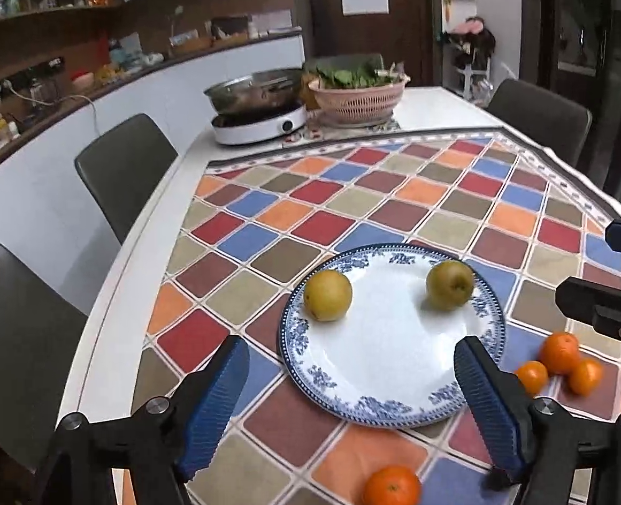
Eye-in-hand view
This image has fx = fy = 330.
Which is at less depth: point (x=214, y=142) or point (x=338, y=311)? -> Point (x=338, y=311)
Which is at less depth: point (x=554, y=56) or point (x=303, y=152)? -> Point (x=303, y=152)
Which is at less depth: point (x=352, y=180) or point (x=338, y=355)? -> Point (x=338, y=355)
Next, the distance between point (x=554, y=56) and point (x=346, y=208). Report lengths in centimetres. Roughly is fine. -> 185 centimetres
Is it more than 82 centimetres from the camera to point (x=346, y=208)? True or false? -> False
